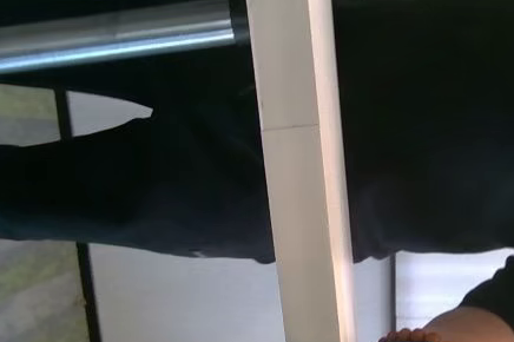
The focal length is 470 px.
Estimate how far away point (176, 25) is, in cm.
29.4
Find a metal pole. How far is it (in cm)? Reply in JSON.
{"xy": [196, 25], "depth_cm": 29.3}
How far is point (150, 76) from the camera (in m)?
0.616
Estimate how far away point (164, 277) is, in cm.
148.7
